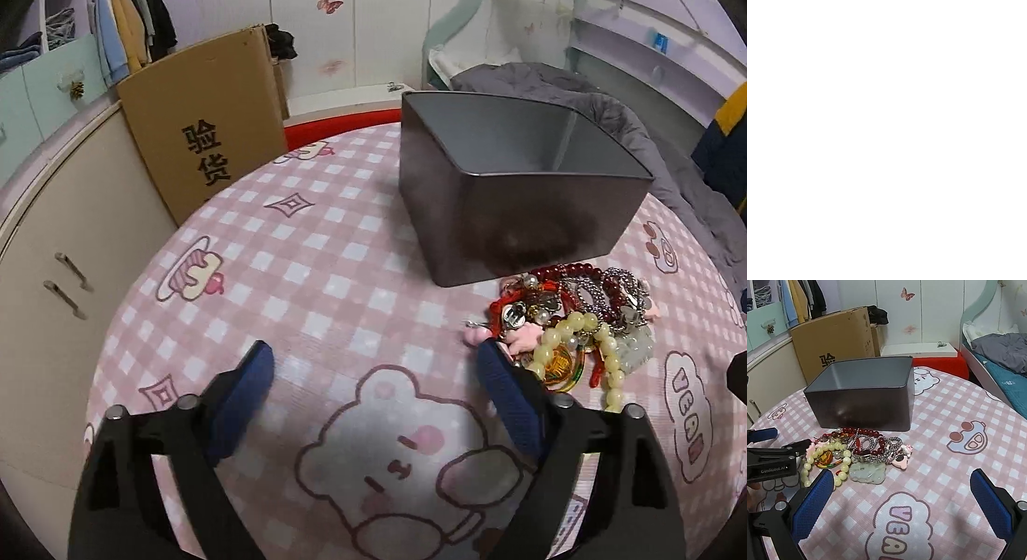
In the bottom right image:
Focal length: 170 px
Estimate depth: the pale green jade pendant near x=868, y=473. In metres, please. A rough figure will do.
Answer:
0.18
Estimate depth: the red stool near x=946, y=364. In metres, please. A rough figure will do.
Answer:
1.24
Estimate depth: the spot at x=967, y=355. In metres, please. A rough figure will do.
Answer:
1.25
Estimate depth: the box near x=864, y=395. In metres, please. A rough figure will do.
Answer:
0.19
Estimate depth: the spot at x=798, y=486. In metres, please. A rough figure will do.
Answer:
0.18
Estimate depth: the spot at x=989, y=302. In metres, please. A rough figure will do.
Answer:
1.07
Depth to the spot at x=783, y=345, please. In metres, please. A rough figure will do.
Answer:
0.81
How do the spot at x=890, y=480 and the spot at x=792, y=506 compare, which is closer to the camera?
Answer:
spot at x=792, y=506
